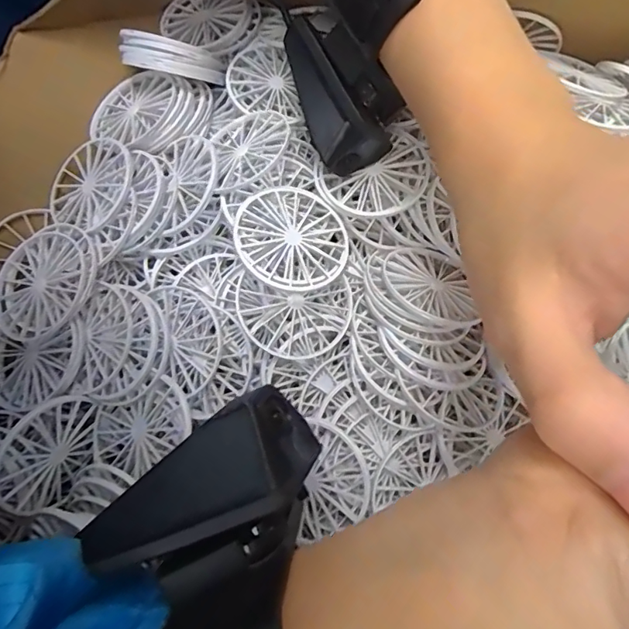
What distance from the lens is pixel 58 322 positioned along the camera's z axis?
8.38 inches

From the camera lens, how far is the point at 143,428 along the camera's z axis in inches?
8.18

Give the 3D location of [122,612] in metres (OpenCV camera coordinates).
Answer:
(-0.051, 0.080, 0.132)

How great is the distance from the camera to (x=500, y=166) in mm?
130

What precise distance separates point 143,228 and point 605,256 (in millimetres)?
188

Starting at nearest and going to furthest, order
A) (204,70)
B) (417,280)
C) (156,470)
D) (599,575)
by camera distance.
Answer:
(599,575), (156,470), (417,280), (204,70)

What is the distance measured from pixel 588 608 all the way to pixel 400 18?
0.560 ft

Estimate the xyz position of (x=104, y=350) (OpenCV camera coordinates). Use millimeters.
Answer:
(-93, 16, 214)

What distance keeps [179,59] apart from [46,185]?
9.7 centimetres

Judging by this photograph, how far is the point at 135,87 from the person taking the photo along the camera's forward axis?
25.5 centimetres

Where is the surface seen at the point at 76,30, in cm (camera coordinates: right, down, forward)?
(-12.6, -15.0, 24.9)

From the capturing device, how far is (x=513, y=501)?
102 millimetres

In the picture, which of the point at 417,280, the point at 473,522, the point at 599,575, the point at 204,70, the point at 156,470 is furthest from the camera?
the point at 204,70

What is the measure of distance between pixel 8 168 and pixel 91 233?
0.066 meters

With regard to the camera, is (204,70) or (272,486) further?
(204,70)

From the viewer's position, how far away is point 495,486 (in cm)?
10.8

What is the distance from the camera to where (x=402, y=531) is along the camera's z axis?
0.385 feet

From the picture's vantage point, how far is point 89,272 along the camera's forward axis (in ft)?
0.703

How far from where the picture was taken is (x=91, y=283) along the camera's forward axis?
214 millimetres

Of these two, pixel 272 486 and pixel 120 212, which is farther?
pixel 120 212

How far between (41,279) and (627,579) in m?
0.234

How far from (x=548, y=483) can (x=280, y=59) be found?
0.776ft

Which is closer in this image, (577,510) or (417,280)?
(577,510)
